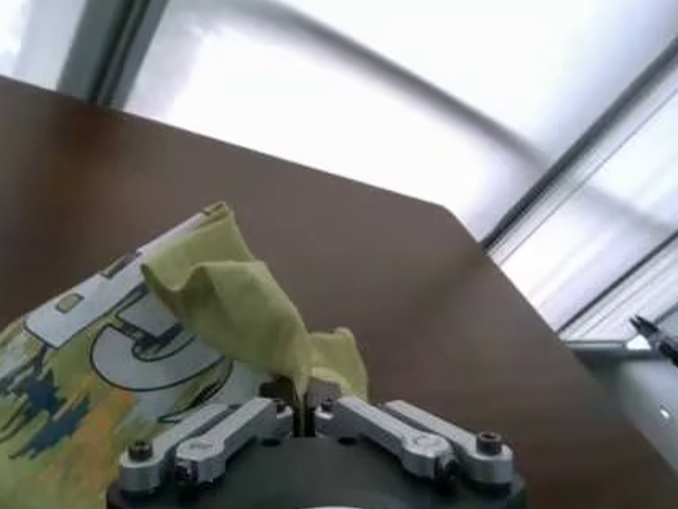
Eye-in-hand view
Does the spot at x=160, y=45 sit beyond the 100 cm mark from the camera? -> No.
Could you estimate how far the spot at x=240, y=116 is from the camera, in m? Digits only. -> 0.88
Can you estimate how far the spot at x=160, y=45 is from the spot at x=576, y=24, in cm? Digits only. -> 82
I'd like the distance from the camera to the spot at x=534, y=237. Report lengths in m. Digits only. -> 1.62
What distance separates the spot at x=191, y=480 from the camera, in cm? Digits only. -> 15
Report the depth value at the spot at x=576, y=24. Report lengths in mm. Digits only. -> 1100
